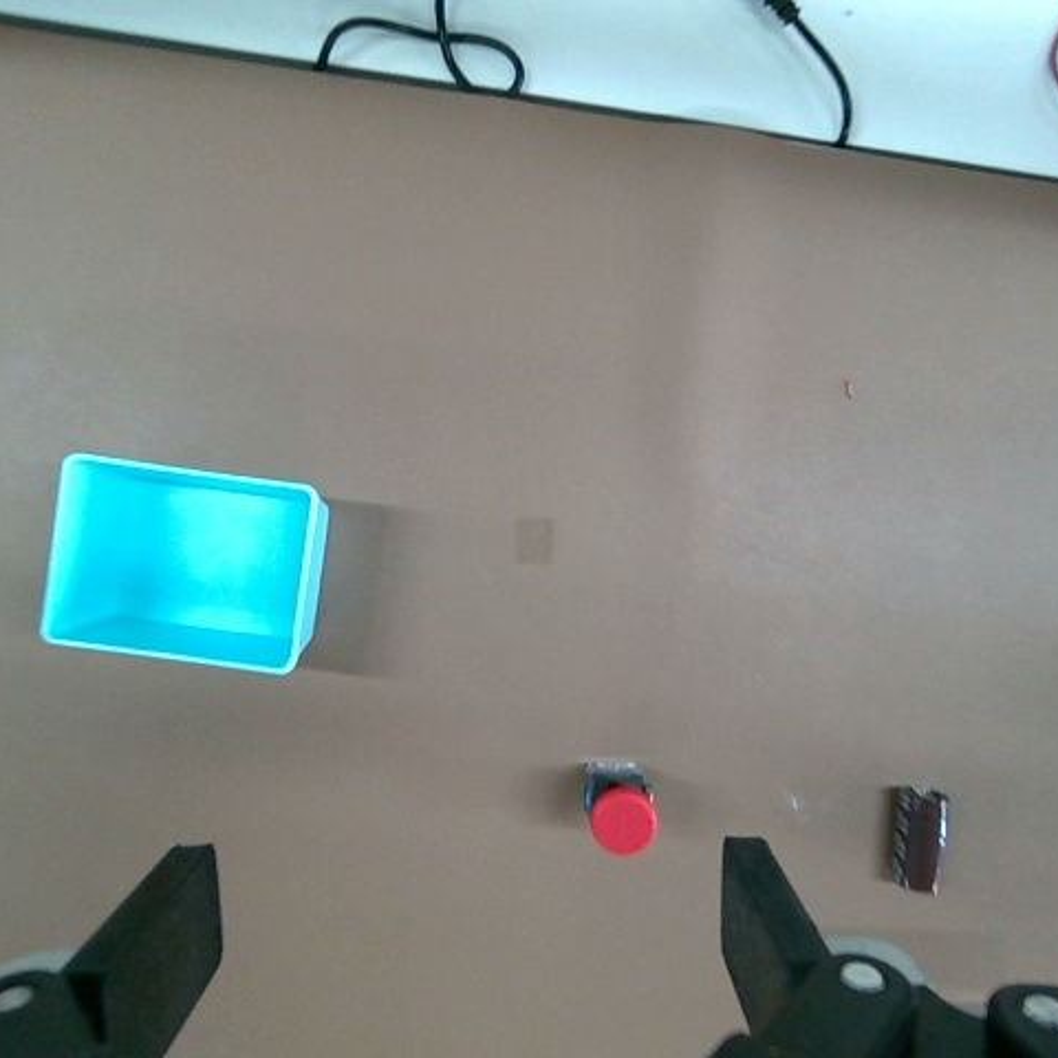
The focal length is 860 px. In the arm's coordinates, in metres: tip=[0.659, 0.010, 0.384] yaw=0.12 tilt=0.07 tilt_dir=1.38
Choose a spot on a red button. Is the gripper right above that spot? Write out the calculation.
Red button: at (622, 814)
Going straight down, the gripper lands at: (501, 623)
Error right in the picture ≈ 0.069 m
Error up in the picture ≈ -0.103 m
Picture right, in the arm's axes = (cos(yaw), sin(yaw)) = (cos(0.12), sin(0.12)) = (0.993, 0.120)
Picture up, in the arm's axes = (-sin(yaw), cos(yaw)) = (-0.120, 0.993)
Move = error right × picture right + error up × picture up = 0.069 × (0.993, 0.120) + (-0.103) × (-0.120, 0.993) = (0.081, -0.094) m
New position = tip + move = (0.659, 0.010) + (0.081, -0.094) = (0.740, -0.084) m
Distance to move = √(0.081² + (-0.094)²) = 0.124 m
Lined up (within 0.02 m)? 0.124 ≥ 0.02, so no
